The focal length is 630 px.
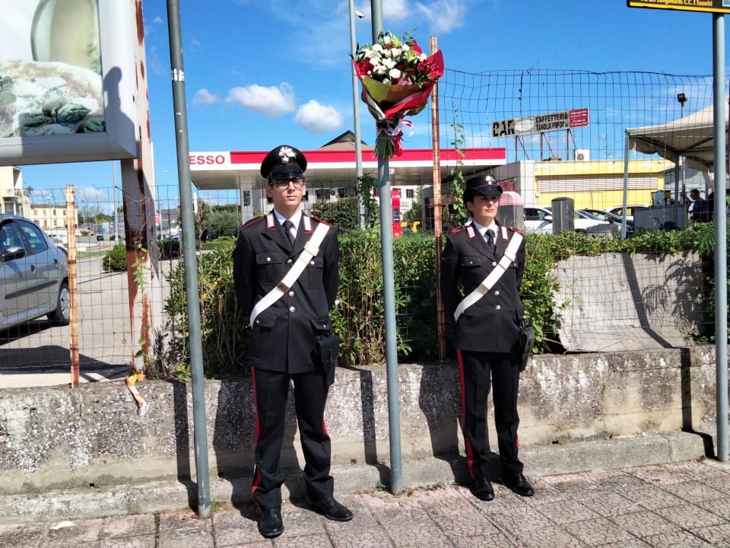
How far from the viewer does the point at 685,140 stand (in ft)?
28.3

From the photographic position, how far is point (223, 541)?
3692mm

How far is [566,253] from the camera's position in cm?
534

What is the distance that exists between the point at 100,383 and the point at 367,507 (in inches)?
79.0

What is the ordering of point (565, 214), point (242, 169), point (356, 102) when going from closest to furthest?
point (565, 214) → point (356, 102) → point (242, 169)

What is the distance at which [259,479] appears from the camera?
3869mm

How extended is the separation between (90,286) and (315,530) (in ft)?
9.48

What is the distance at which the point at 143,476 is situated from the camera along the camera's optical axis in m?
4.30

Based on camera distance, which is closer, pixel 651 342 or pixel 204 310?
pixel 204 310

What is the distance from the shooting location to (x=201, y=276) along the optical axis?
448 cm

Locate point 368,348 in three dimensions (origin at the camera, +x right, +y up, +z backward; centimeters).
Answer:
(3, -57, -480)

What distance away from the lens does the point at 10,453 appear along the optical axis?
4.18 m

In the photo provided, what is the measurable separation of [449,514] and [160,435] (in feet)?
6.56

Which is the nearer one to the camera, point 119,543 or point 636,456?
point 119,543

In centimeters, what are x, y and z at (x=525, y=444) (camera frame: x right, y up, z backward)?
(123, -130, -484)

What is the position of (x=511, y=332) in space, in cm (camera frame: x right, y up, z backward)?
(98, -39, -422)

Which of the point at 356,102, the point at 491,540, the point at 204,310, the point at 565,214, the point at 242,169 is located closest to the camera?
the point at 491,540

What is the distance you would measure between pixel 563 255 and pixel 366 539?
2.89 metres

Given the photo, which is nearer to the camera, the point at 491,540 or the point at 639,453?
the point at 491,540

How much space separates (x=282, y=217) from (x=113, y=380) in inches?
74.4

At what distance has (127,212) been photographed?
4563mm

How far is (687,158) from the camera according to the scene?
10.8m

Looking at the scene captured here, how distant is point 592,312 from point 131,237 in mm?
3752
